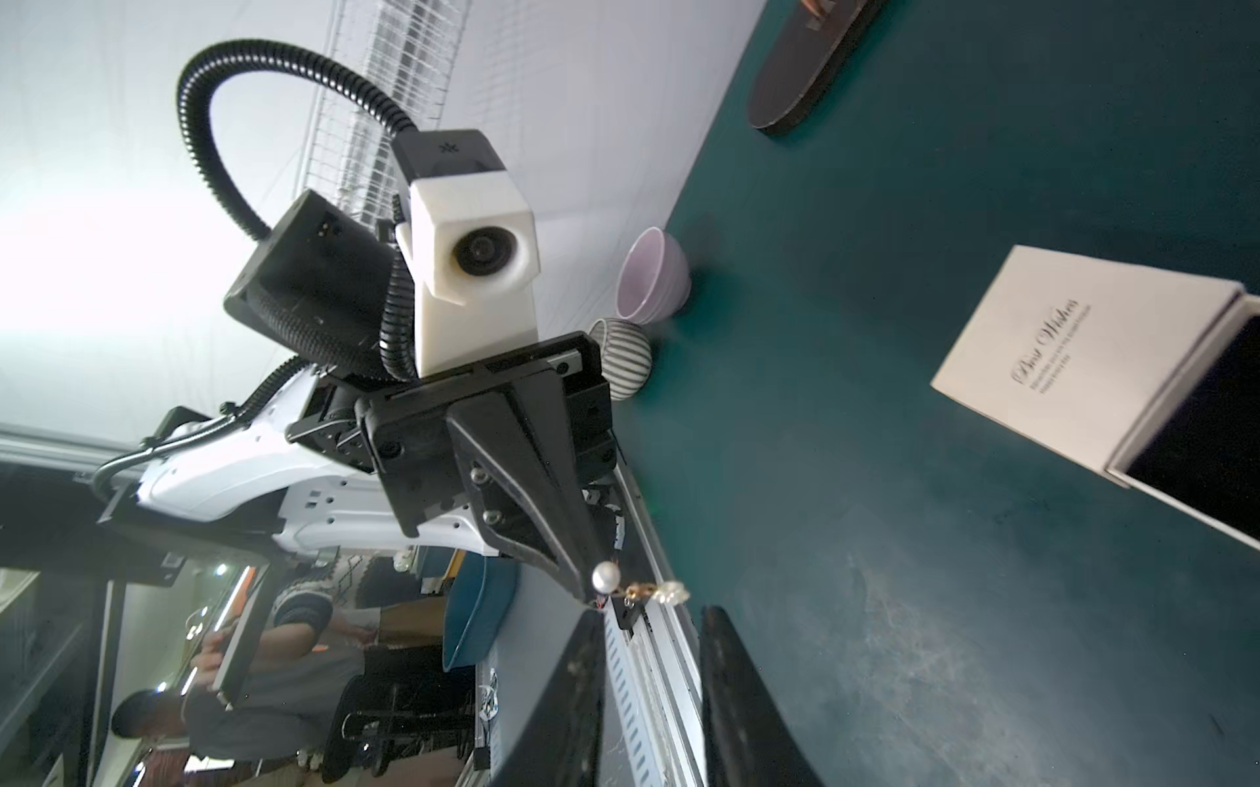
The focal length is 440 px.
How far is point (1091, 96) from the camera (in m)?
0.249
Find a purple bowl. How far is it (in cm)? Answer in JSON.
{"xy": [658, 282], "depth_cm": 50.9}
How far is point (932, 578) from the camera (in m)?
0.249
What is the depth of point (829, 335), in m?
0.352
